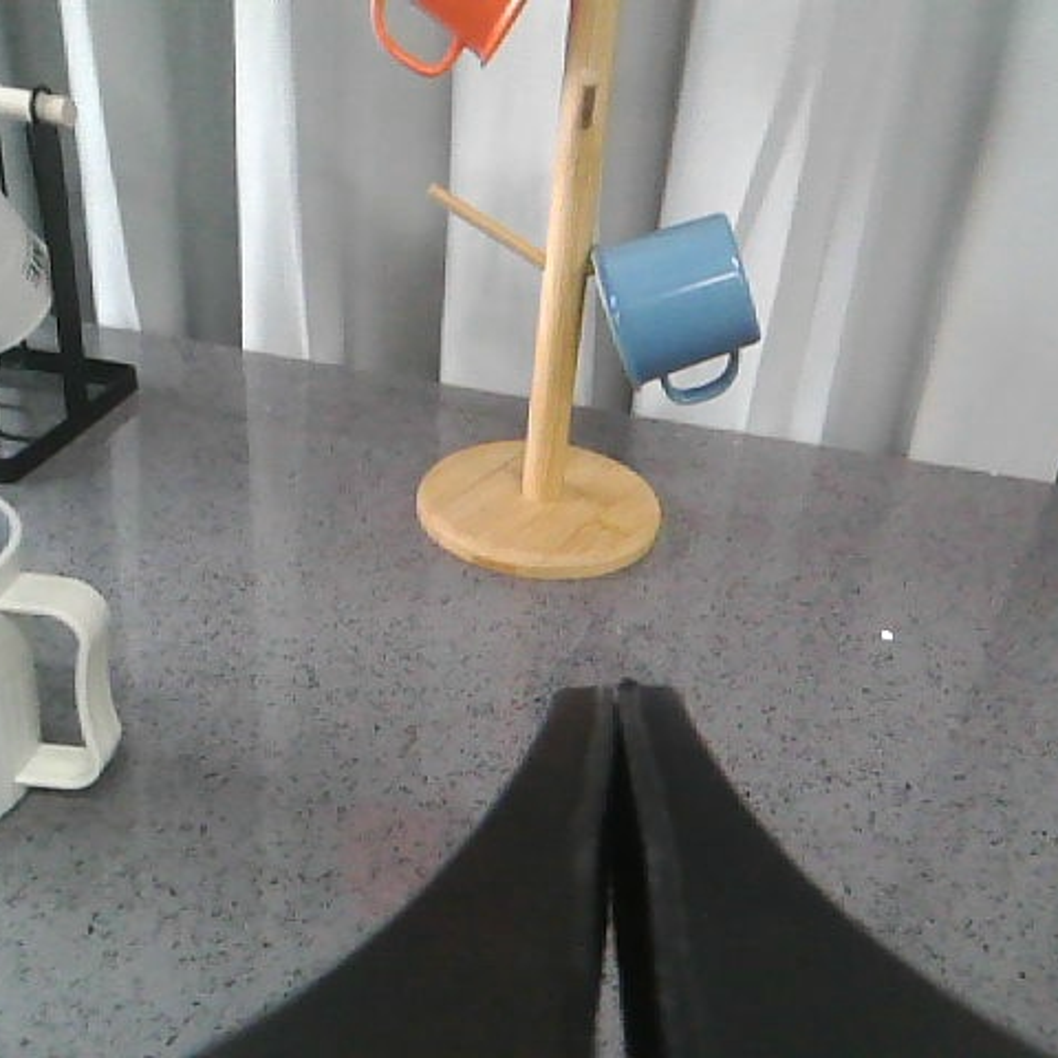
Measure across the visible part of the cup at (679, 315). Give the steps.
Actual span: about 6.7 cm
Edge pixels: (614, 334), (750, 295)
Span in the image = sqrt((750 - 614)^2 + (334 - 295)^2) = 141 px
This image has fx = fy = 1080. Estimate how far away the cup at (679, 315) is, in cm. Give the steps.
Distance = focal length * actual span / span in the image = 1080 * 6.7 / 141 = 51.3 cm
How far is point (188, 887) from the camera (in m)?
0.351
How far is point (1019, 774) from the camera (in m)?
0.448
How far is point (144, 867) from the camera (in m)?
0.356
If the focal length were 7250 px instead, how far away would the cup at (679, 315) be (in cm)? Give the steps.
Distance = focal length * actual span / span in the image = 7250 * 6.7 / 141 = 344.5 cm
